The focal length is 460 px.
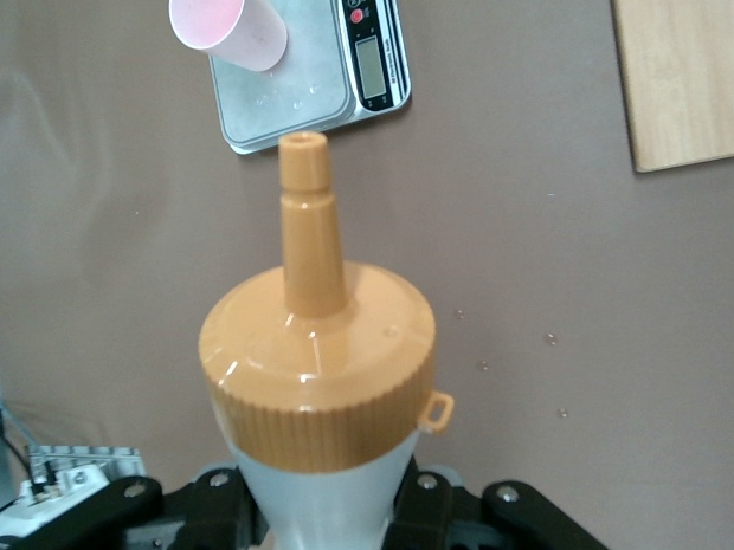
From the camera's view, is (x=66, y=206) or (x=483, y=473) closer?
(x=483, y=473)

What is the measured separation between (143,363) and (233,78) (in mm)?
373

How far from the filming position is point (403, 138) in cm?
44.9

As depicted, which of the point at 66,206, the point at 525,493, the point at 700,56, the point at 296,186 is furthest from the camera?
the point at 66,206

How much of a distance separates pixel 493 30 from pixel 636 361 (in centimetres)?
32.1

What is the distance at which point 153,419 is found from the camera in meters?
0.59

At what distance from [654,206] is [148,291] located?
55.9 cm

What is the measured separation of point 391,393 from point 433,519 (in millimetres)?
35

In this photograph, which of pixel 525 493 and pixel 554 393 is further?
pixel 554 393

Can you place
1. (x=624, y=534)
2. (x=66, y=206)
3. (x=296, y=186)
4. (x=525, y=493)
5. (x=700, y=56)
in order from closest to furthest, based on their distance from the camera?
(x=296, y=186)
(x=525, y=493)
(x=700, y=56)
(x=624, y=534)
(x=66, y=206)

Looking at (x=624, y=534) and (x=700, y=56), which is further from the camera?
(x=624, y=534)

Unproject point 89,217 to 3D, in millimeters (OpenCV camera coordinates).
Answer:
(-365, -76, 600)

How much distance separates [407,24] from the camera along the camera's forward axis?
17.21 inches

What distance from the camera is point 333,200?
8.6 cm

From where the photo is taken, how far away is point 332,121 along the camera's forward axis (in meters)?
0.44

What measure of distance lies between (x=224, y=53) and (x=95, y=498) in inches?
14.70

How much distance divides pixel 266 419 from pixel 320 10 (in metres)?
0.44

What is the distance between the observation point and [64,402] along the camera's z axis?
65.2 centimetres

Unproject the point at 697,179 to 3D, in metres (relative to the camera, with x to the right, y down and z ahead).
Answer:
(0.269, -0.078, 0.369)

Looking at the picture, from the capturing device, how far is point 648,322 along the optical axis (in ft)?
1.28

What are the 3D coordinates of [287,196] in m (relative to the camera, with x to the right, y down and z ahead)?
(-0.015, -0.014, 0.084)

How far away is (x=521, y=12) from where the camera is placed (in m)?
0.40

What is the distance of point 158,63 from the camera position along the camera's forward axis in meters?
0.54
